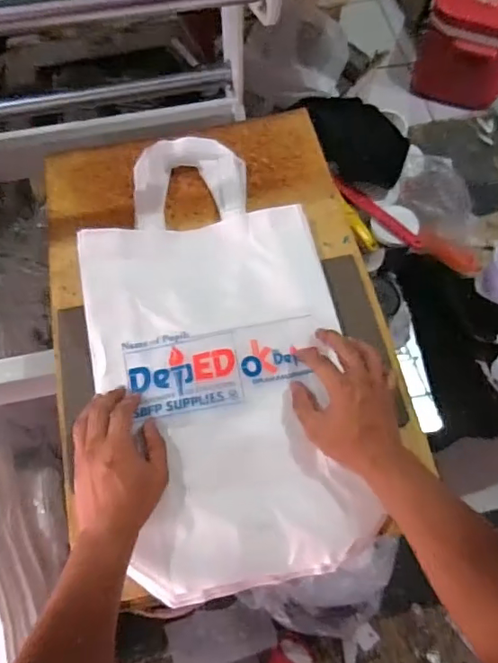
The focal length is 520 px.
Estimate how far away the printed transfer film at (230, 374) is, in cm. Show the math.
Edge pixels: (126, 374), (314, 340)
Actual size ≈ 22.1 cm
Size in the image = √((314 − 126)² + (374 − 340)²) = 191 px
Depth = focal length × actual size ÷ size in the image = 520 × 22.1 ÷ 191 = 60.2 cm
